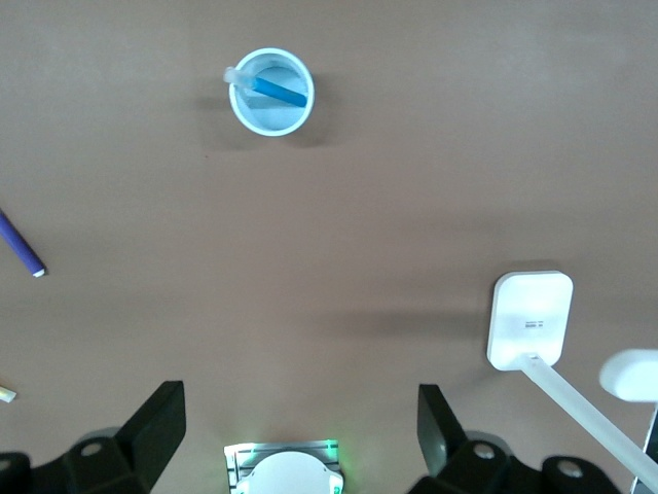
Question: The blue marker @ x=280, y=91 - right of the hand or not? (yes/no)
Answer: no

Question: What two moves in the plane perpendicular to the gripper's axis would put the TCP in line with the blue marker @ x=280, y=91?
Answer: left by 4.8 centimeters, then up by 21.1 centimeters

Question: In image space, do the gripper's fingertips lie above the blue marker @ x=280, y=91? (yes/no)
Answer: no

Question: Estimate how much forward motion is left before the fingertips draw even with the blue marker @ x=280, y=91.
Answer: 33.9 centimeters

